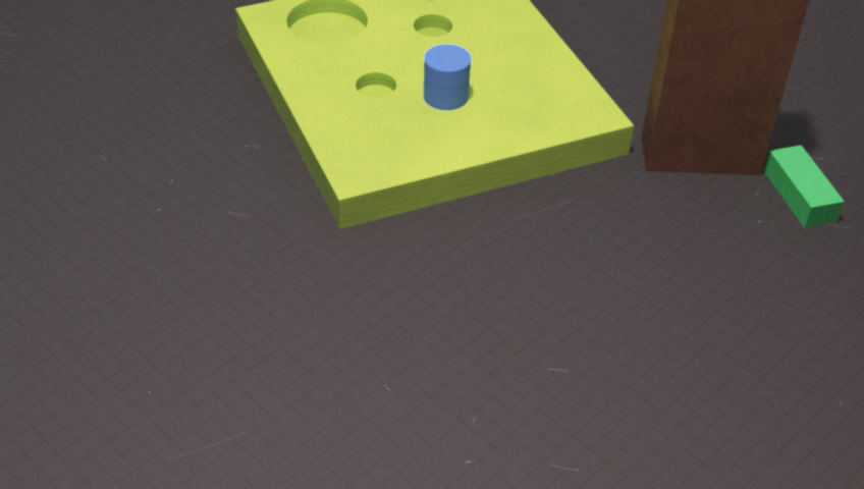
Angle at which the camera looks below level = 44 deg
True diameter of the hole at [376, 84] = 0.023 m
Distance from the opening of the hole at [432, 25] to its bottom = 0.010 m
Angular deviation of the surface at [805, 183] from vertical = 90 deg
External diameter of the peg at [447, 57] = 0.025 m
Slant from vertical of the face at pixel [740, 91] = 0 deg
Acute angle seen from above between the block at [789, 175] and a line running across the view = 74 deg
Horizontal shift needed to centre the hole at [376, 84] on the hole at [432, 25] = 0.068 m
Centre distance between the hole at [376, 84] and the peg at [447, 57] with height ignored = 0.040 m
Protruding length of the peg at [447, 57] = 0.026 m
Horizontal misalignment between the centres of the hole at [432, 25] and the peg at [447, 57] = 0.069 m
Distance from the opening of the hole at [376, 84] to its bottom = 0.009 m
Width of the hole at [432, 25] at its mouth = 0.024 m
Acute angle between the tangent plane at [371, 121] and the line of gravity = 90 deg
